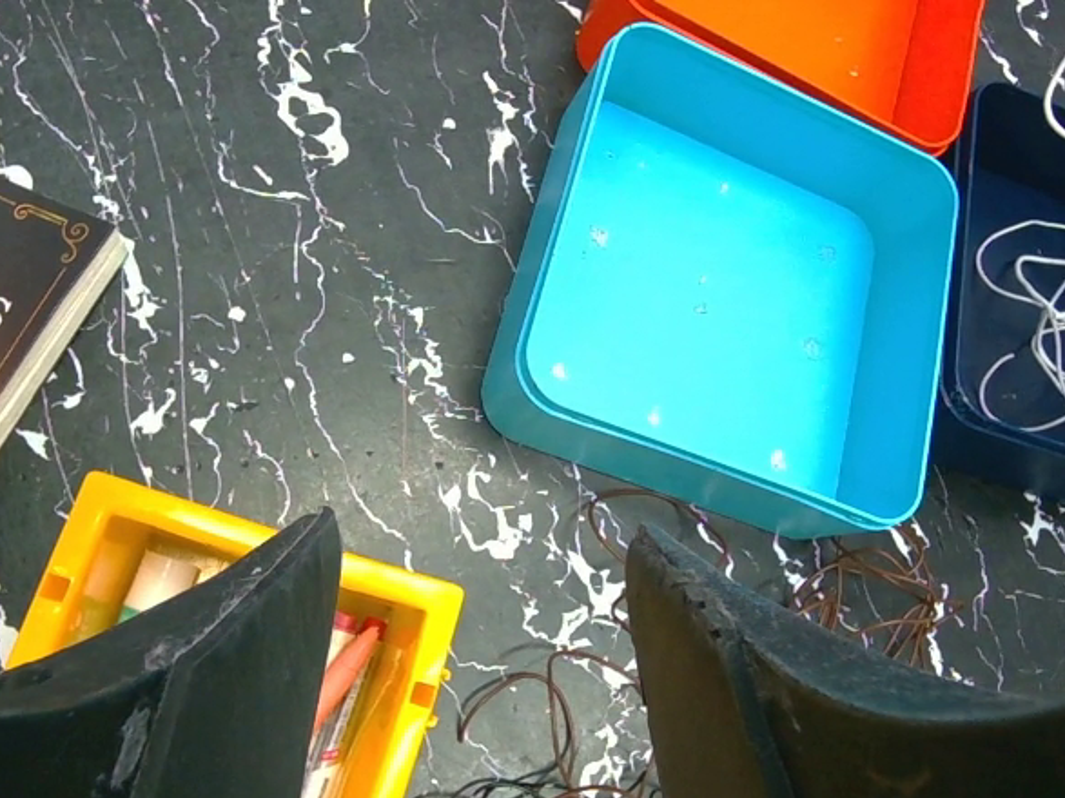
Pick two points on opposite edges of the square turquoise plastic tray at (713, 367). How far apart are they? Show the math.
Actual size ≈ 19.3 cm
Edge pixels: (677, 496), (814, 100)
Size in pixels = √((814 - 677)² + (496 - 100)²) = 419 px
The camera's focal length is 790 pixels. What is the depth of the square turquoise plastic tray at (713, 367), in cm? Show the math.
Depth = focal length · actual size / size in pixels = 790 · 19.3 / 419 = 36.4 cm
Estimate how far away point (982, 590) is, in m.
0.398
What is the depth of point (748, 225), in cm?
39.9
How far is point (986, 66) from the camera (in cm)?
47.2
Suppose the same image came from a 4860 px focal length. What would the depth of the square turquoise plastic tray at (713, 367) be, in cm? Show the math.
Depth = focal length · actual size / size in pixels = 4860 · 19.3 / 419 = 223.9 cm
